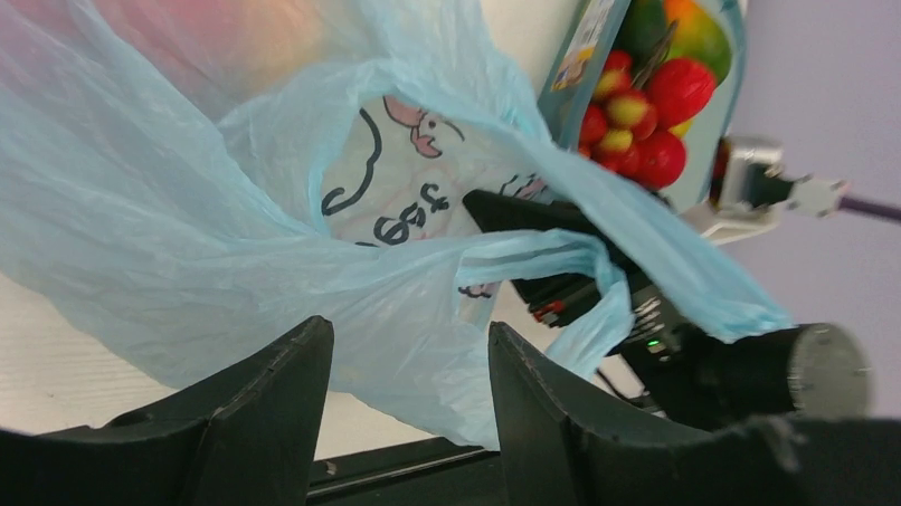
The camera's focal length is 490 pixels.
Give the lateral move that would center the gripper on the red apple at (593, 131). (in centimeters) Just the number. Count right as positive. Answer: 16.0
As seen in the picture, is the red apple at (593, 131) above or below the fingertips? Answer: above
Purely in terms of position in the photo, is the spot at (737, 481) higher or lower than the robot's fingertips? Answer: lower
